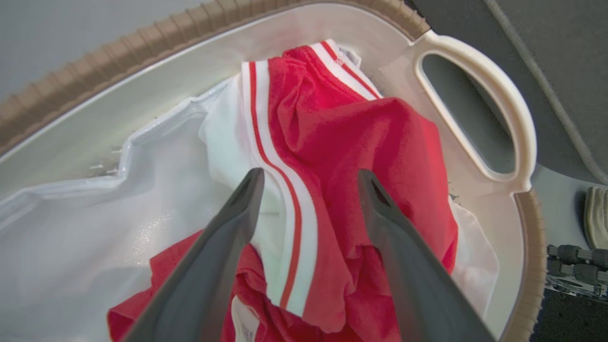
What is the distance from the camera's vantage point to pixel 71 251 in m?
0.112

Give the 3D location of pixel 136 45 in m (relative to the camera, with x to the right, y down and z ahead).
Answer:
(-0.064, -0.045, 0.086)

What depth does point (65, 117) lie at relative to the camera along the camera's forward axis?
0.083m

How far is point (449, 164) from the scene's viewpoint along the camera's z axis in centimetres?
17.0

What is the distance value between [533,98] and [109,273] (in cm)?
41.2

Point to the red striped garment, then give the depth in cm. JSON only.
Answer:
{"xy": [370, 142], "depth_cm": 12.5}

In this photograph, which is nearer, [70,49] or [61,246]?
[61,246]

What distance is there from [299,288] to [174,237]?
0.338ft

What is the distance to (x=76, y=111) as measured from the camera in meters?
0.085

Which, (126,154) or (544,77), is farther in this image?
(544,77)

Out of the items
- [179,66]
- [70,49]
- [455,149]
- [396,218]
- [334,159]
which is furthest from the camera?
[70,49]

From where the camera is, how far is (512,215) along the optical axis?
0.491ft

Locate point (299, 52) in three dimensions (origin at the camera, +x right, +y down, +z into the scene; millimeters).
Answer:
(-3, -69, 144)

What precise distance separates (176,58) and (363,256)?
12.9cm

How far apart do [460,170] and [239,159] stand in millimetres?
154

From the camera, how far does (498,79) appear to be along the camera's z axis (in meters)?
0.118

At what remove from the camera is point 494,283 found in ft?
0.483

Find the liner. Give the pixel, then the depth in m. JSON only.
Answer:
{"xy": [71, 237], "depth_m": 0.110}

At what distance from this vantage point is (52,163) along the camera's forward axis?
0.297 feet
